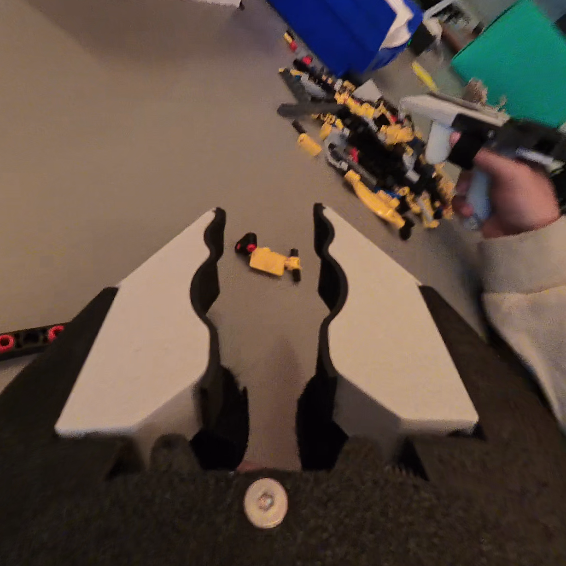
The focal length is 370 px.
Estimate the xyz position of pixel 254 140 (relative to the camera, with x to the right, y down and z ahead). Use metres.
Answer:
(-0.023, -0.117, 0.289)

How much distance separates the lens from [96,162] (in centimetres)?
18.9

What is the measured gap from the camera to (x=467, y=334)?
0.274 feet

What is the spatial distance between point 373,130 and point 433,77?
2.408 feet

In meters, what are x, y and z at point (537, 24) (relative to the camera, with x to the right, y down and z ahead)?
(0.765, -0.783, 1.055)

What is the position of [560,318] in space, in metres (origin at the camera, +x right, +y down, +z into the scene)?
(0.260, 0.030, 0.360)

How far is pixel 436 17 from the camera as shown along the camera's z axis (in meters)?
2.604

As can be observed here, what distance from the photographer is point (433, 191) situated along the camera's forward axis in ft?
1.480

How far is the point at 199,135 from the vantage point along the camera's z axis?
0.250m

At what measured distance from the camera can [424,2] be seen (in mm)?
2452

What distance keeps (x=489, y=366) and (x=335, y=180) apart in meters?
0.288

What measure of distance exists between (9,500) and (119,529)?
0.019 meters

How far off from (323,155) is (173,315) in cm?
30.2

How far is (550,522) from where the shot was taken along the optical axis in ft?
0.185

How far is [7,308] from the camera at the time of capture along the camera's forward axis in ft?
0.456

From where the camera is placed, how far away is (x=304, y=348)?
0.732 ft
